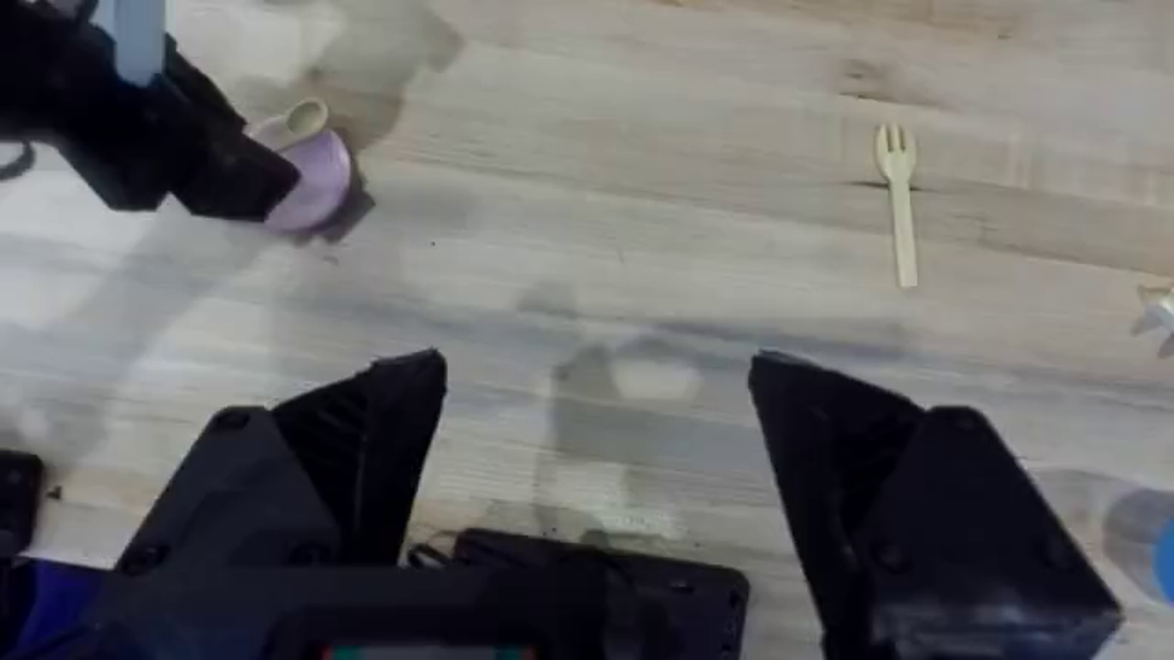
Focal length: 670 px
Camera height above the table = 46.6 centimeters
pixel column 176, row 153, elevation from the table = 15.2 centimeters
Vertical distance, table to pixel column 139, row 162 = 16.0 centimeters
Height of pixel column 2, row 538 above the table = 2.3 centimeters
